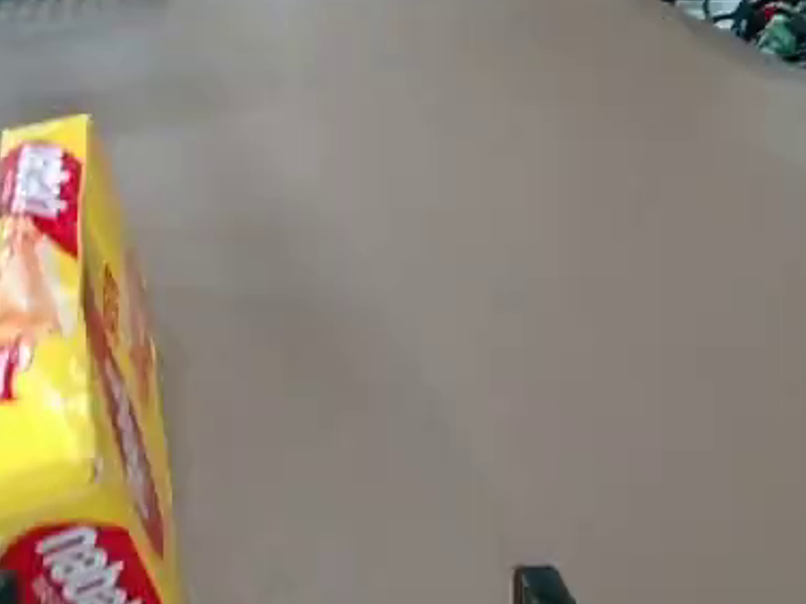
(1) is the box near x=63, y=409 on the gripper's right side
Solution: No
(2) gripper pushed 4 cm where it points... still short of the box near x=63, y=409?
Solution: Yes
